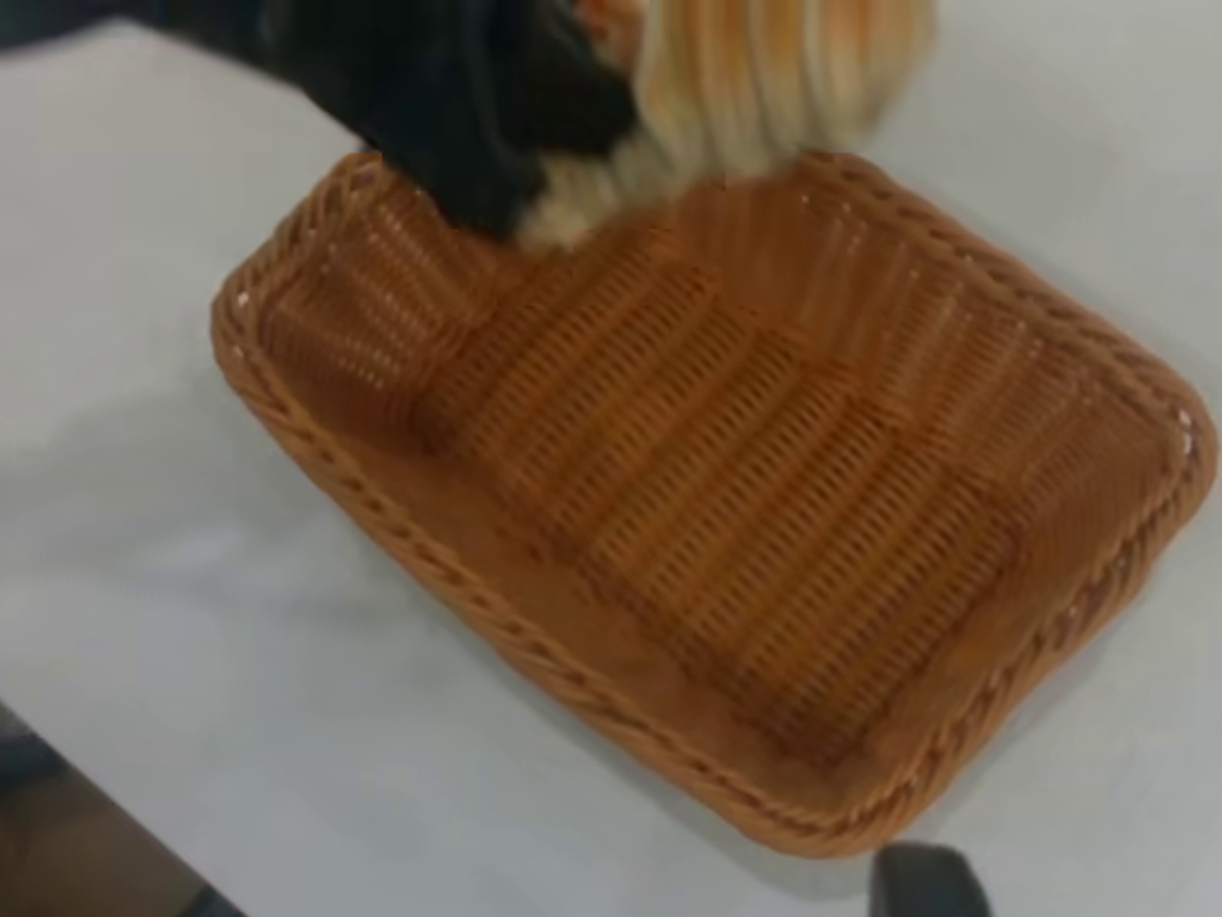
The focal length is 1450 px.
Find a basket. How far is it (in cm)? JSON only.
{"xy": [745, 502], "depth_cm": 54.4}
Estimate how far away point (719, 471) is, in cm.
54.9
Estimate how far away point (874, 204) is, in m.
0.502
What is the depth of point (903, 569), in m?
0.529
